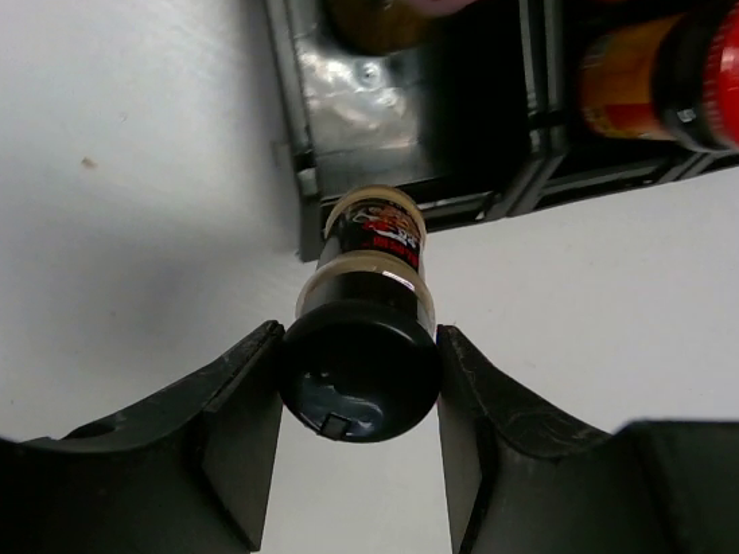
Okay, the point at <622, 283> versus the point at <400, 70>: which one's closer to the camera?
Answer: the point at <400, 70>
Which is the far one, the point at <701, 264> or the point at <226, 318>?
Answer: the point at <701, 264>
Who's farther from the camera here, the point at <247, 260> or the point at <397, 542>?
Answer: the point at <397, 542>
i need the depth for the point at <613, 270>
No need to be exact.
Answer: 375 mm
